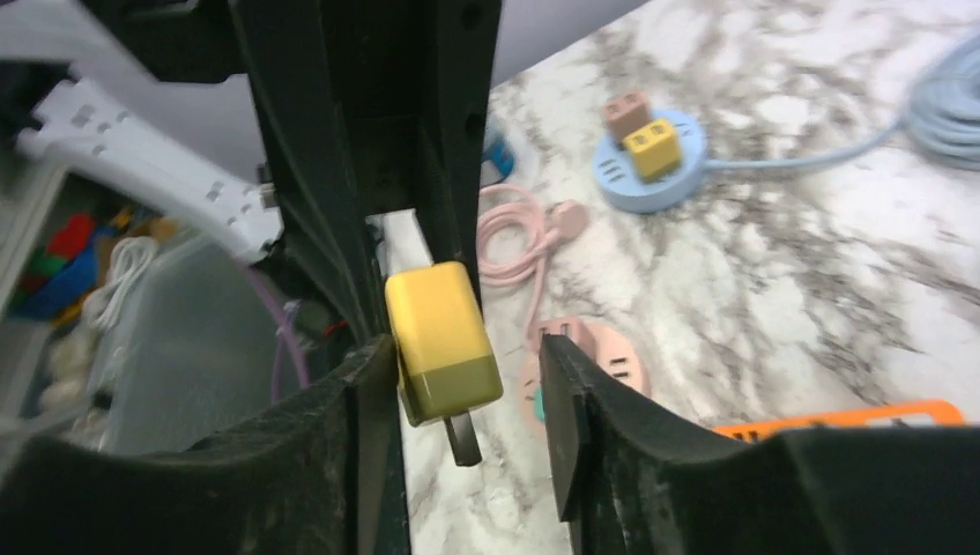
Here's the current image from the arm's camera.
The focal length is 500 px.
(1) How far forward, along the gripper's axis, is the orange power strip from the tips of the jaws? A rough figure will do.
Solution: 4 cm
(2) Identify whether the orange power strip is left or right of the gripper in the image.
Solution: right
